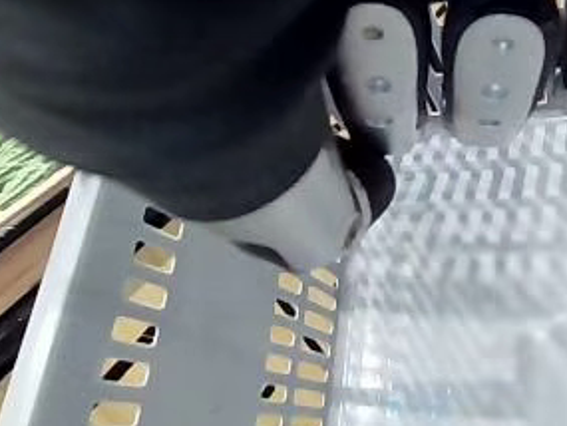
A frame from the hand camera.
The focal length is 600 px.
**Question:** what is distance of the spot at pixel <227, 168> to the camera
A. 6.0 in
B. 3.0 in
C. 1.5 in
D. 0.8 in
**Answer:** B.

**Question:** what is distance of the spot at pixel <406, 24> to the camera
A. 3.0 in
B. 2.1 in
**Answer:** A.

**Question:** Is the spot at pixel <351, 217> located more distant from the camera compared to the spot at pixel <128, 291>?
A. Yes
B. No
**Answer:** B.

